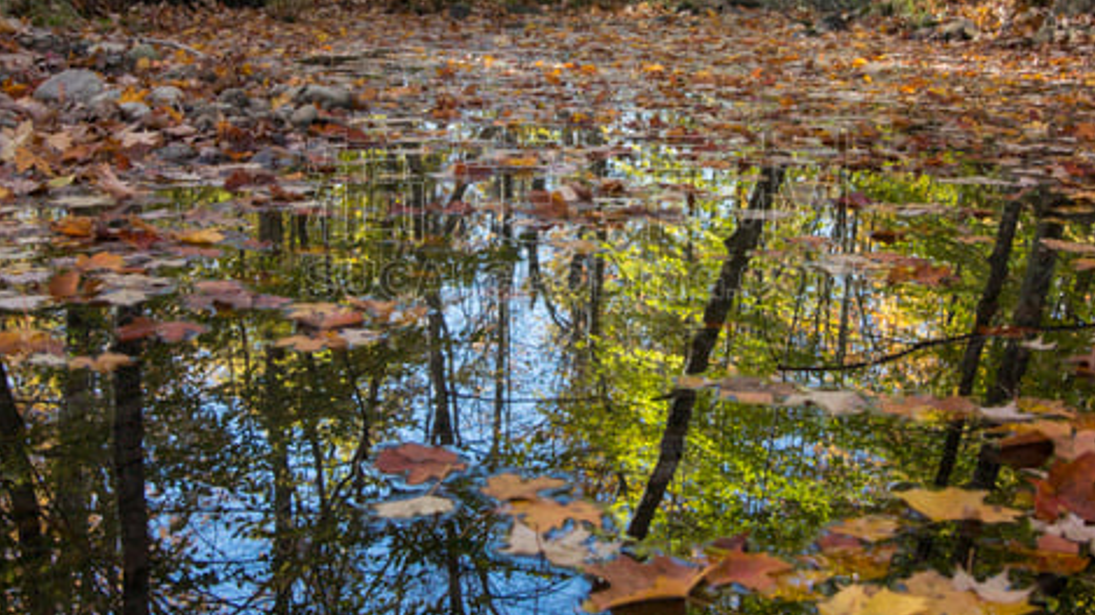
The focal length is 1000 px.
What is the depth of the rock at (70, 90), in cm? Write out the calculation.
Opposite edges: (36, 86), (118, 96)
True size ~ 33.2 cm
Size in the image = sqrt((118 - 36)**2 + (96 - 86)**2) = 83 px
Distance = focal length * true size / size in the image = 1000 * 33.2 / 83 = 400.0 cm
